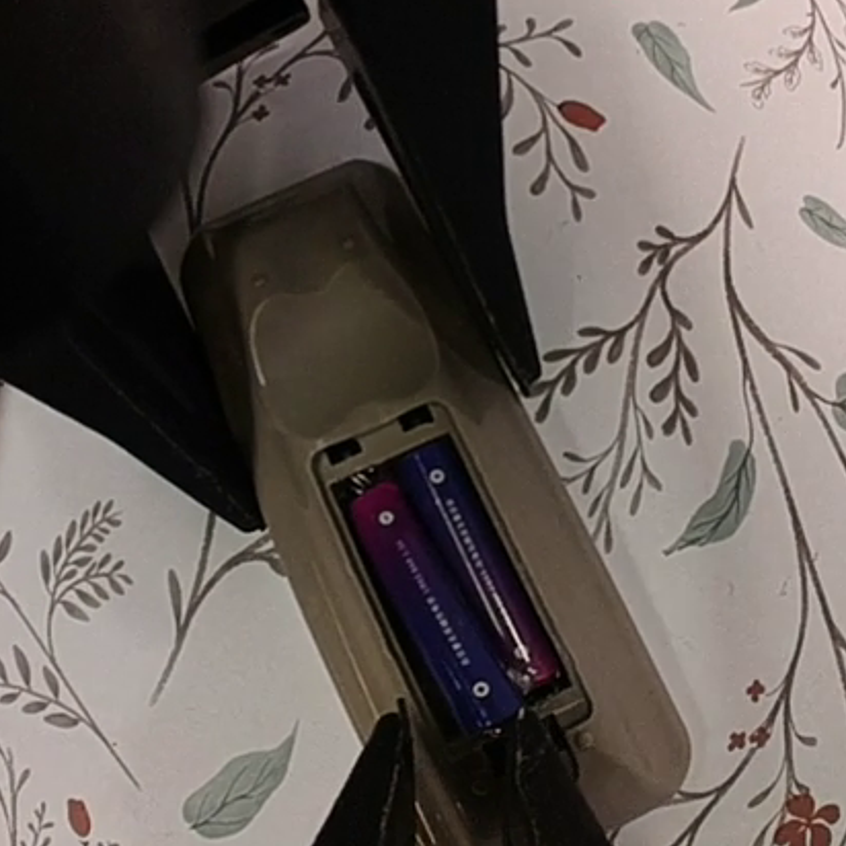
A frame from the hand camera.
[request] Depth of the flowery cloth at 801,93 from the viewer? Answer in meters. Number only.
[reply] 0.148
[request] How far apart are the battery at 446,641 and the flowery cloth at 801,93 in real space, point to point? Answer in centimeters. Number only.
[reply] 14.8
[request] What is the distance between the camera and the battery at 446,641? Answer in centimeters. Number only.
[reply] 9.7
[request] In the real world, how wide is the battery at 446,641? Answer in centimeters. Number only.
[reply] 1.0
